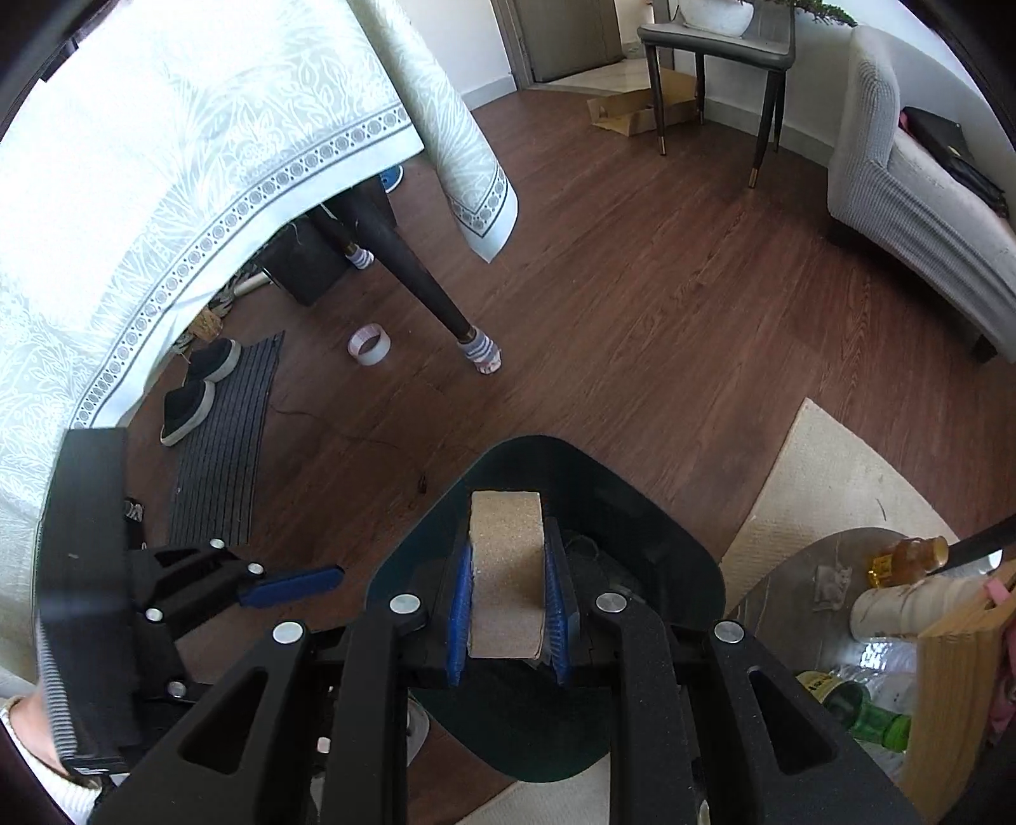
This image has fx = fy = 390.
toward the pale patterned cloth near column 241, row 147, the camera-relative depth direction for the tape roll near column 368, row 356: closer
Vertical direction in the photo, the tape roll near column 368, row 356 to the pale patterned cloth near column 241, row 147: up.
